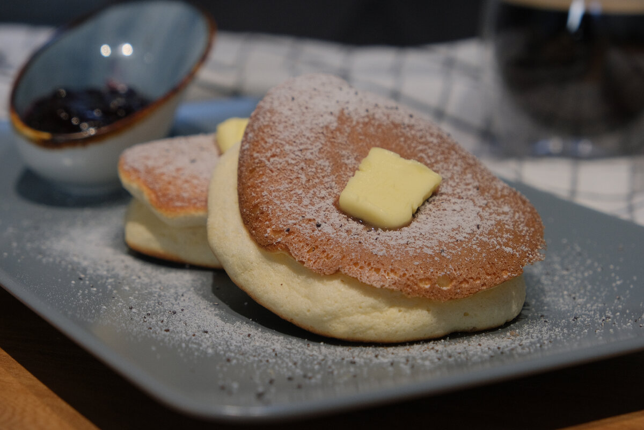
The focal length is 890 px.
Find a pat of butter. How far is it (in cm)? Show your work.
Position in the image: (387, 189)
Edge pixels: (338, 203), (439, 174)
Apparent size = sqrt((439 - 338)**2 + (203 - 174)**2) = 105 px
Real size ~ 3.2 cm
Distance from the camera = focal length * real size / apparent size = 890 * 3.2 / 105 = 27.1 cm
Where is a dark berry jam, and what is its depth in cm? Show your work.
Position in the image: (83, 108)
Edge pixels: (22, 119), (148, 99)
Apparent size = sqrt((148 - 22)**2 + (119 - 99)**2) = 128 px
Real size ~ 5.4 cm
Distance from the camera = focal length * real size / apparent size = 890 * 5.4 / 128 = 37.5 cm
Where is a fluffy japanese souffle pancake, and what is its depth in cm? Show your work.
Position in the image: (351, 252)
Edge pixels: (218, 165), (524, 286)
Apparent size = sqrt((524 - 218)**2 + (286 - 165)**2) = 329 px
Real size ~ 10.0 cm
Distance from the camera = focal length * real size / apparent size = 890 * 10.0 / 329 = 27.1 cm
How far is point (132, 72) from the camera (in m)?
0.447
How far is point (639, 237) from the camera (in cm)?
32.4
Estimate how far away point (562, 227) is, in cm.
34.1
